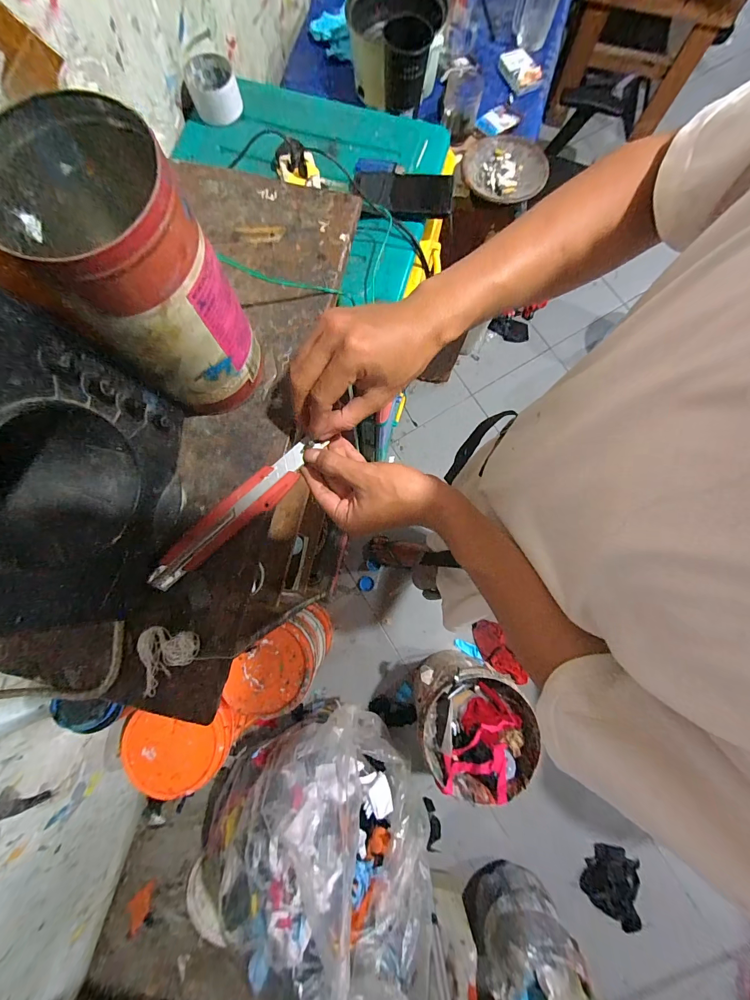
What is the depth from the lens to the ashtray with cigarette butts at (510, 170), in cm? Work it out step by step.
Opposite edges: (460, 170), (550, 170)
True size across the line of sight ~ 18.9 cm
Apparent size = 550 - 460 = 90 px
Focal length ~ 360 px
Depth = focal length * true size / apparent size = 360 * 18.9 / 90 = 75.6 cm
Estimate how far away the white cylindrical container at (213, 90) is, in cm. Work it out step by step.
Opposite edges: (199, 54), (229, 125)
True size across the line of sight ~ 13.4 cm
Apparent size = sqrt((229 - 199)**2 + (125 - 54)**2) = 77 px
Depth = focal length * true size / apparent size = 360 * 13.4 / 77 = 62.6 cm
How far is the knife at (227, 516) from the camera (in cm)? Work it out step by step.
Opposite edges: (149, 581), (327, 442)
True size across the line of sight ~ 20.1 cm
Apparent size = sqrt((327 - 149)**2 + (581 - 442)**2) = 226 px
Depth = focal length * true size / apparent size = 360 * 20.1 / 226 = 32.0 cm
